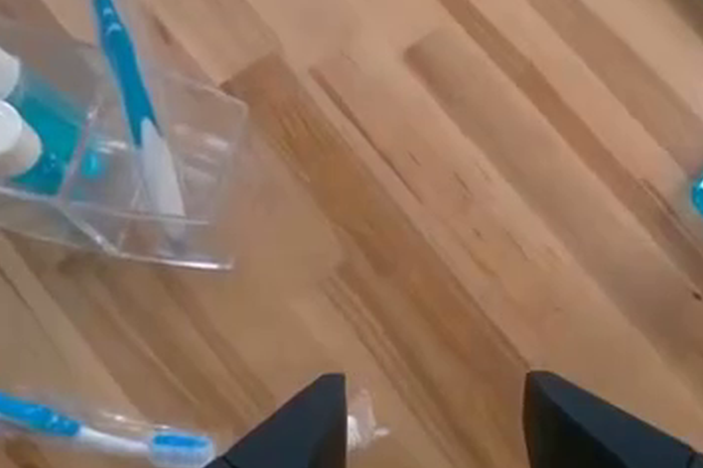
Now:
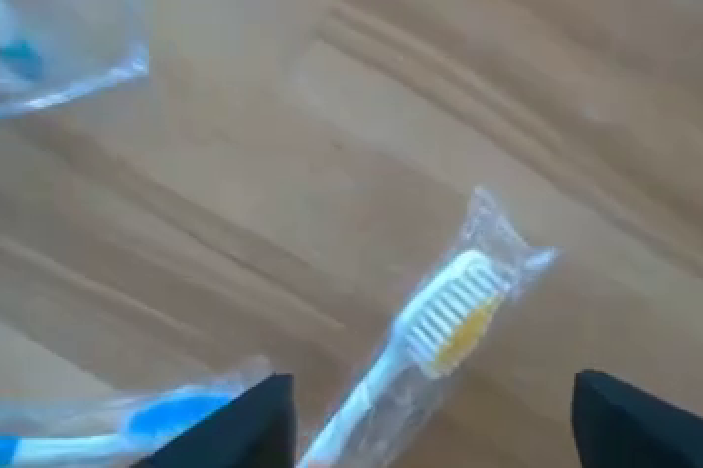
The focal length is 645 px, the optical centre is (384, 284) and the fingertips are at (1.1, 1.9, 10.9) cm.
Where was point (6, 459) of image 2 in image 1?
[73, 433]
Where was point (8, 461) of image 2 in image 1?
[73, 434]
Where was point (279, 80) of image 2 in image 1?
[290, 298]
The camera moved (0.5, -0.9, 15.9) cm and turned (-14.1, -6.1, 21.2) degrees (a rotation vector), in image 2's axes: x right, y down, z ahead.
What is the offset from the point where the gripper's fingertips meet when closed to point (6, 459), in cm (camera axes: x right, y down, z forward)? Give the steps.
Same point in image 1: (73, 433)
Lens distortion: small
With the camera's turn undone = (73, 433) rotated by (14.1, 6.1, -21.2) degrees = (204, 354)
Parallax in x = 204 − 6 = 198 px
Pixels from centre = 204 − 384 = -180 px
Depth = (focal length × move right − pixels from centre × move ahead) / parallax = (645 × 0.5 − (-180) × 15.9) / 198 = (322.5 − (-2862)) / 198 = 3184.5 / 198 = 16.1 cm
Right of the camera = (x − centre x) × depth / focal length = (6 − 384) × 16.1 / 645 = -9.4 cm
Down from the camera = (y − centre y) × depth / focal length = (459 − 284) × 16.1 / 645 = 4.4 cm
Offset = (right, down, depth) − fingertips = (-9.4, 4.4, 16.1) − (1.1, 1.9, 10.9) = (-10.5, 2.5, 5.2) cm
Would the fingertips close on that exact spot? no
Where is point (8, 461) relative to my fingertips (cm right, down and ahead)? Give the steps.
Same point in image 1: (73, 434)
Lens distortion: small
With the camera's turn undone = (73, 434) rotated by (14.1, 6.1, -21.2) degrees = (204, 355)
Parallax in x = 204 − 8 = 196 px
Pixels from centre = 204 − 384 = -180 px
Depth = (focal length × move right − pixels from centre × move ahead) / parallax = (645 × 0.5 − (-180) × 15.9) / 196 = (322.5 − (-2862)) / 196 = 3184.5 / 196 = 16.2 cm
Right of the camera ≈ -9.6 cm
Down from the camera ≈ 4.5 cm
Offset = (right, down, depth) − fingertips = (-9.6, 4.5, 16.2) − (1.1, 1.9, 10.9) = (-10.7, 2.6, 5.3) cm
Would the fingertips close on that exact spot? no
